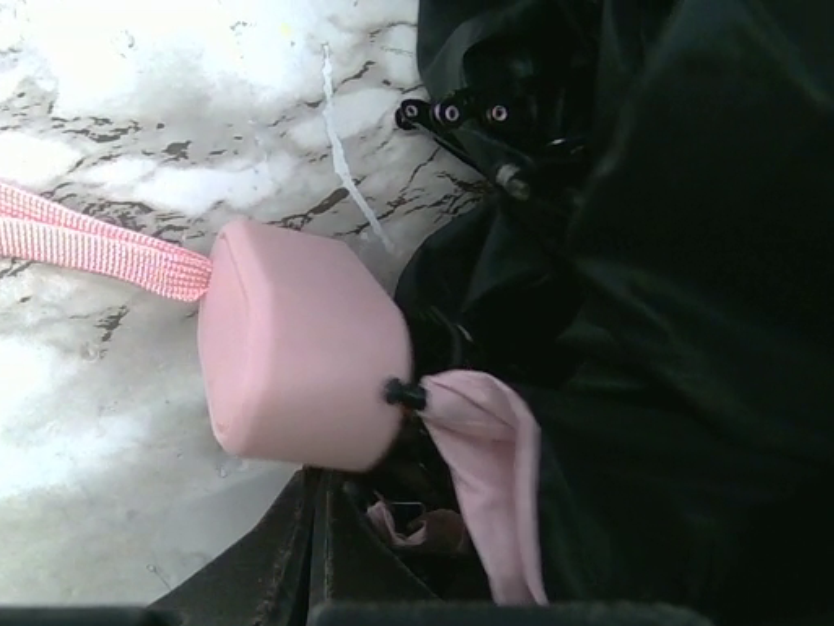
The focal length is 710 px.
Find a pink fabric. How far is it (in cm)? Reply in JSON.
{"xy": [477, 418], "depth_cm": 12.5}
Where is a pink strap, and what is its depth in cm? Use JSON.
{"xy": [28, 228], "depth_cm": 13.1}
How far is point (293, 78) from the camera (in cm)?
14.1
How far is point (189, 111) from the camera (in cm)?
13.6
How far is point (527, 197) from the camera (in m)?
0.137
